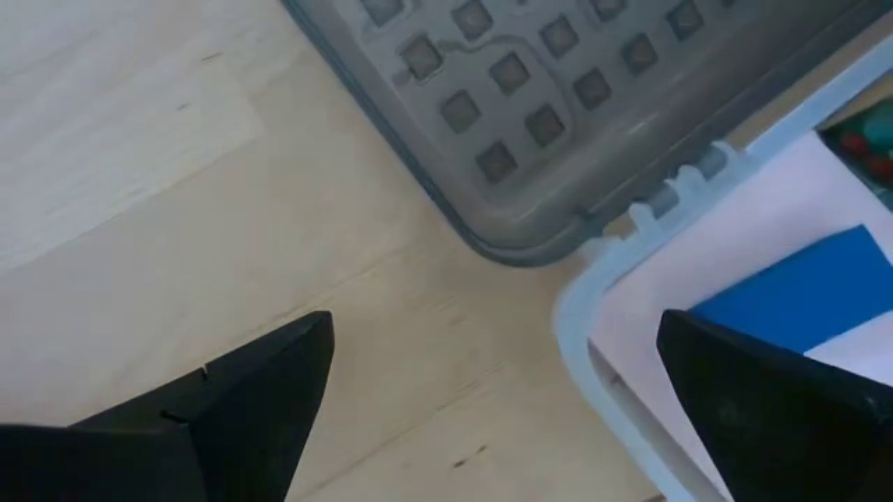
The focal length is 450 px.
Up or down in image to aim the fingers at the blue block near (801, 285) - up
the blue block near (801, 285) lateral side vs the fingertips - right
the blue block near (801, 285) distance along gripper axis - 0.3 inches
